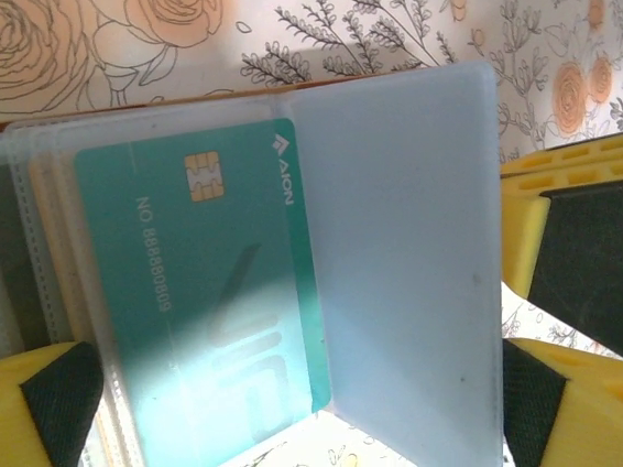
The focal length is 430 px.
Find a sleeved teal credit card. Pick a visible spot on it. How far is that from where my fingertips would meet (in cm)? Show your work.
Where the fingertips would meet: pixel (291, 360), depth ≈ 9.4 cm
Sleeved teal credit card: pixel (203, 302), depth ≈ 10.3 cm
Ahead = object depth - fingertip depth = 10.3 - 9.4 = 0.9 cm
Right of the fingertips ≈ -2.1 cm
Down from the fingertips ≈ -1.1 cm
Distance = √(ahead² + right² + down²) = √(0.9² + (-2.1)² + (-1.1)²) = 2.5 cm
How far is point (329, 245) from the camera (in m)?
0.11
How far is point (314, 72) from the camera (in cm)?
13.6
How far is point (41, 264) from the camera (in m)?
0.09
